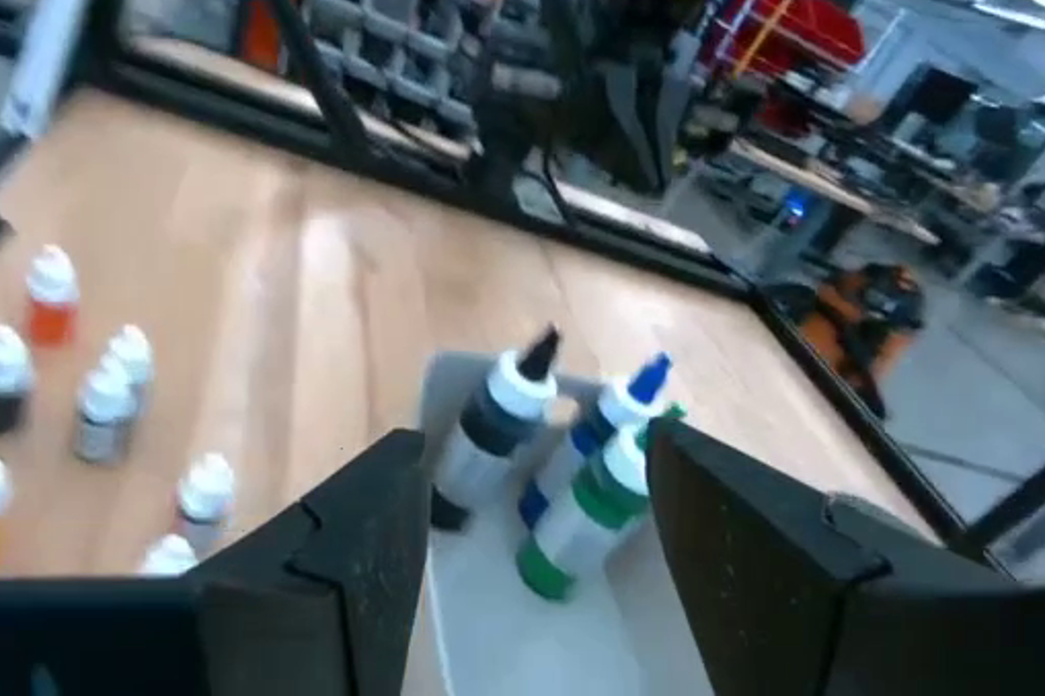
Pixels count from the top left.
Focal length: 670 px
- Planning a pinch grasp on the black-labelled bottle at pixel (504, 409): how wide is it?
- approximately 29 millimeters
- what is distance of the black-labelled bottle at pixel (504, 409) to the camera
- approximately 287 millimeters
